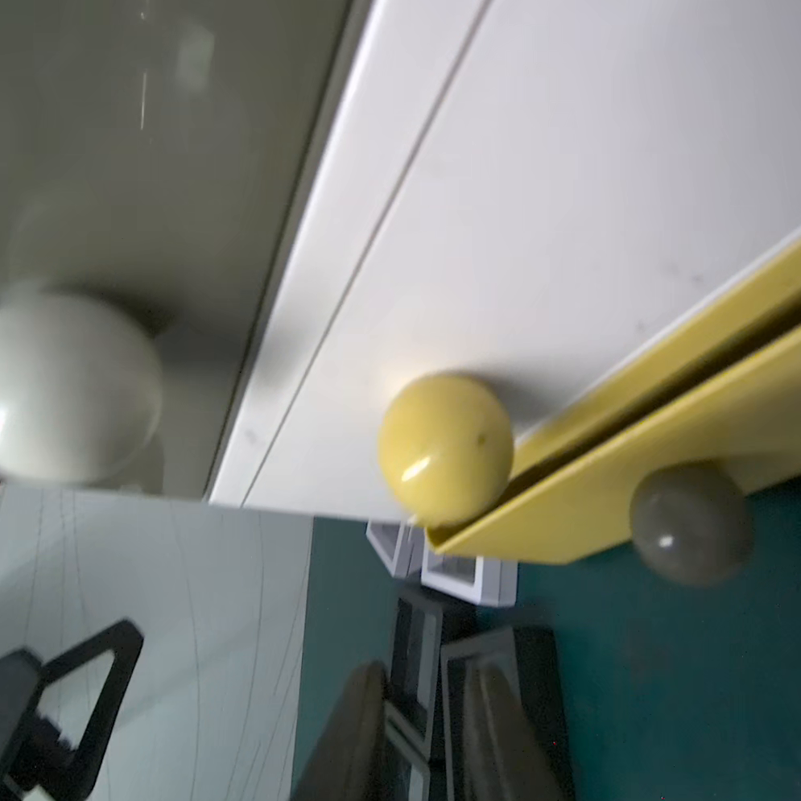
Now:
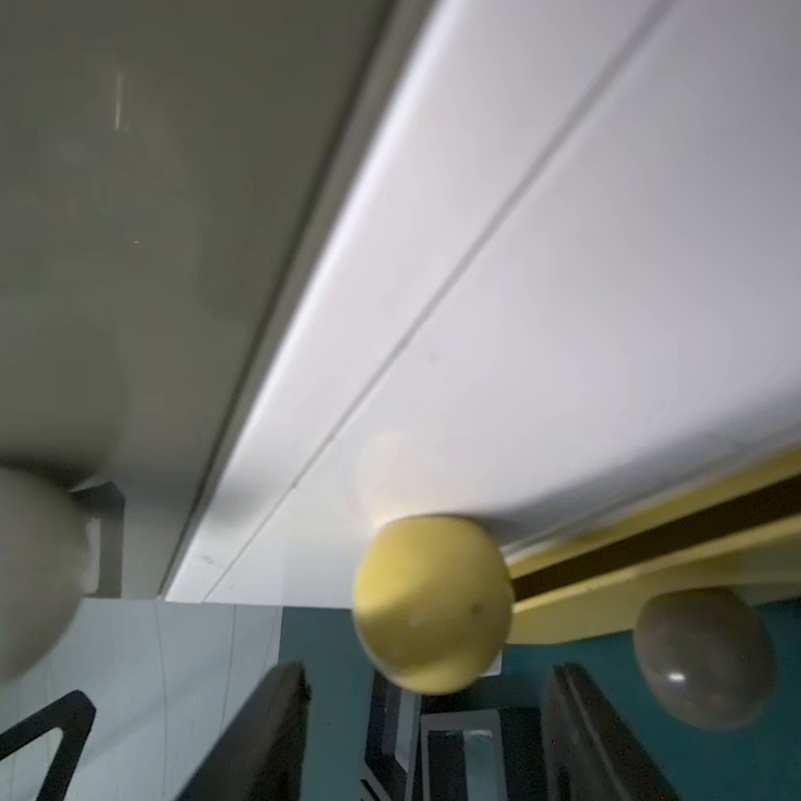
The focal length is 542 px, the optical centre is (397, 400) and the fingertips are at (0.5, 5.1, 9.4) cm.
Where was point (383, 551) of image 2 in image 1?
[402, 404]
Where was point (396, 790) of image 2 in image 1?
[418, 720]
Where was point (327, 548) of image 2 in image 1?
[351, 427]
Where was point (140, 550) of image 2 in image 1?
[192, 424]
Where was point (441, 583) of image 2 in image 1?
[451, 421]
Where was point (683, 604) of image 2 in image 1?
[674, 477]
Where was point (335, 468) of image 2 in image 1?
[361, 314]
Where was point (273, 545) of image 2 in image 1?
[307, 420]
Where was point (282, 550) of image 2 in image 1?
[314, 429]
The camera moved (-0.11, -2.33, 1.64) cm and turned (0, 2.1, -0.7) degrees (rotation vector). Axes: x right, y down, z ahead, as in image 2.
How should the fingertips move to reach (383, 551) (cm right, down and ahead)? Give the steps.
Match in image 1: (402, 404)
Lens distortion: small
Corrected for the turn = (402, 404) rotated by (0, -2.1, 0.7) degrees = (382, 404)
Shift in y = 404 - 551 = -147 px
Pixels from centre = 404 - 400 = 4 px
Depth = (focal length · move down - pixels from centre · move ahead) / shift = (542 · (-2.33) - 4 · 1.64) / (-147) = (-1262.86 - 6.56) / (-147) = -1269.42 / (-147) = 8.6 cm
Right of the camera = (x - centre x) · depth / focal length = (383 - 397) · 8.6 / 542 = -0.2 cm
Down from the camera = (y - centre y) · depth / focal length = (551 - 400) · 8.6 / 542 = 2.4 cm
From the fingertips = (right, down, depth) - fingertips = (-0.2, 2.4, 8.6) - (0.5, 5.1, 9.4) = (-0.7, -2.7, -0.8) cm
Between the fingers? no
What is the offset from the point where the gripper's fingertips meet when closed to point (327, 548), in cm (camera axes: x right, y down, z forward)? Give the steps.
Match in image 1: (351, 427)
Lens distortion: small
Corrected for the turn = (351, 427) rotated by (0, -2.1, 0.7) degrees = (331, 426)
Shift in y = 426 - 548 = -122 px
Pixels from centre = 426 - 400 = 26 px
Depth = (focal length · move down - pixels from centre · move ahead) / shift = (542 · (-2.33) - 26 · 1.64) / (-122) = (-1262.86 - 42.64) / (-122) = -1305.5 / (-122) = 10.7 cm
Right of the camera ≈ -1.4 cm
Down from the camera ≈ 2.7 cm
From the fingertips = (right, down, depth) - fingertips = (-1.4, 2.7, 10.7) - (0.5, 5.1, 9.4) = (-1.9, -2.4, 1.3) cm
Between the fingers? no
